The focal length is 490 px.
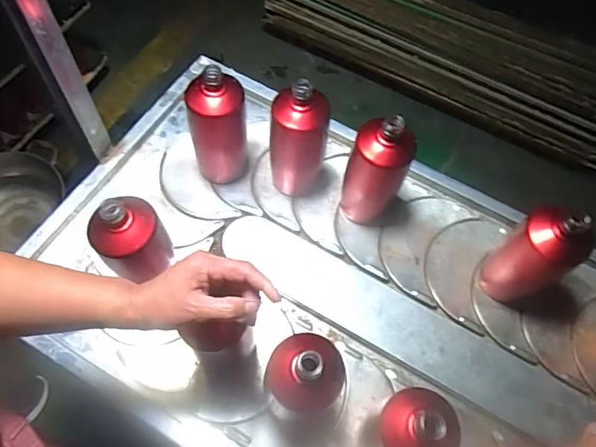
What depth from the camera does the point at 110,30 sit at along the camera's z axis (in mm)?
1652

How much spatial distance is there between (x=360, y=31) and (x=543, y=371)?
125.2 cm

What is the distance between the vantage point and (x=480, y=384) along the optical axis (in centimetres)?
66.0

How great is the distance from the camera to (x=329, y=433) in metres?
0.635

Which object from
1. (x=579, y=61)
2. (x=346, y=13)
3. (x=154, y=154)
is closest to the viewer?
(x=154, y=154)

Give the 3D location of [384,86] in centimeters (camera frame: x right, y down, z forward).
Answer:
(30.4, -48.1, 173.6)

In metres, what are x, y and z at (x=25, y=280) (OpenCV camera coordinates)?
(-0.233, 0.049, 0.423)

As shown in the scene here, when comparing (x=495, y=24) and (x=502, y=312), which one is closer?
(x=502, y=312)

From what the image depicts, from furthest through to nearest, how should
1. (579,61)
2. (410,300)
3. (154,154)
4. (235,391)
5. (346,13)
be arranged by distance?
(346,13) → (579,61) → (154,154) → (410,300) → (235,391)

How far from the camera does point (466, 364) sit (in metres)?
0.667

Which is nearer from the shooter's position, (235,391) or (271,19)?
(235,391)

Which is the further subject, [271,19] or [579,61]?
[271,19]

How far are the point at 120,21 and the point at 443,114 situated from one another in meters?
1.153

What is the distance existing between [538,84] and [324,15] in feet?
2.264

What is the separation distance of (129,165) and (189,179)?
0.102 metres

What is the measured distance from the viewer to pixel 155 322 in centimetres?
44.1

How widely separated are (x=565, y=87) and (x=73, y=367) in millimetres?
1435

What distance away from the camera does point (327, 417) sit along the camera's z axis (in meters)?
0.647

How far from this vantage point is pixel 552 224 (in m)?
0.590

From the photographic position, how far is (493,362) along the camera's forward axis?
0.676 meters

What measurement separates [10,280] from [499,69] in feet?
4.763

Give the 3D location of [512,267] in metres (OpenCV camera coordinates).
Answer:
(0.290, 0.059, 0.669)

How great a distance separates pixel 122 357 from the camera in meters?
0.655
